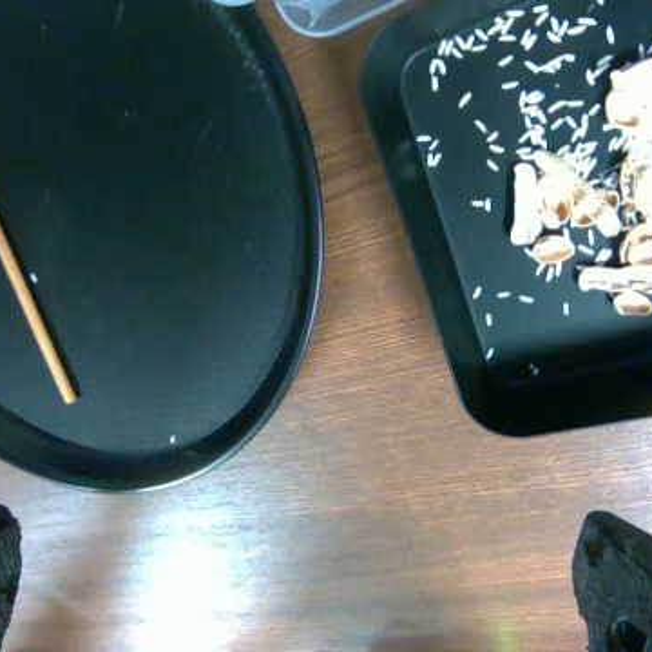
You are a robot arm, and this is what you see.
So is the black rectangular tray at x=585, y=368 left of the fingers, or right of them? Right, I think.
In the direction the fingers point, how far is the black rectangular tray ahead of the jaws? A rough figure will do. The black rectangular tray is 178 mm ahead.
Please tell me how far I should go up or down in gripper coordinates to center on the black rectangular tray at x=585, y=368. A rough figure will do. Move the gripper 66 mm down.
